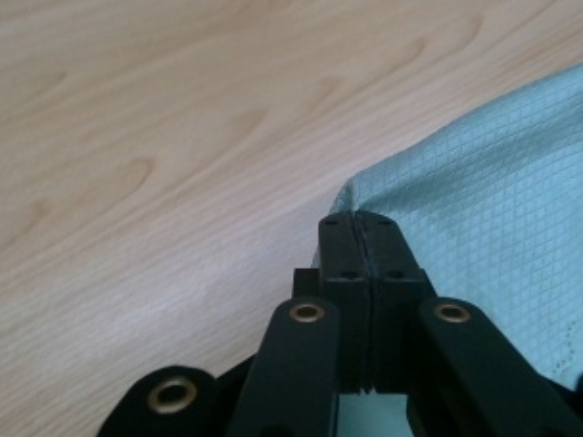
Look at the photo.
> Which is farther away in this picture, the spot at pixel (188, 269) or the pale wood-grain worktop at pixel (96, 137)? Answer in a sentence.
Checking the spot at pixel (188, 269) against the pale wood-grain worktop at pixel (96, 137), the farther from the camera turns out to be the pale wood-grain worktop at pixel (96, 137).
> How far is the spot at pixel (48, 148) from where the picture was taken? Answer in a sentence.
In camera coordinates, the spot at pixel (48, 148) has a depth of 0.174 m.
> What's the camera depth reading for the spot at pixel (294, 321)? Answer in a sentence.
Seen from the camera, the spot at pixel (294, 321) lies at a depth of 0.072 m.
> Looking at this photo, what's the depth of the spot at pixel (171, 284)? Answer in a sentence.
The camera's distance to the spot at pixel (171, 284) comes out to 0.147 m.
> Find the depth of the spot at pixel (382, 303). Answer in a sentence.
From the viewpoint of this photo, the spot at pixel (382, 303) is 0.080 m away.
> Estimate the distance between the camera and the spot at pixel (401, 129). Answer in a sentence.
Looking through the camera, the spot at pixel (401, 129) is about 0.172 m away.
> If I drew a straight line from the spot at pixel (401, 129) to the pale wood-grain worktop at pixel (96, 137), how long would it be? Answer in a sentence.
The 3D distance between the spot at pixel (401, 129) and the pale wood-grain worktop at pixel (96, 137) comes to 0.126 m.
> please estimate depth for the spot at pixel (163, 110)
Answer in a sentence.
The range from the camera to the spot at pixel (163, 110) is 0.180 m.
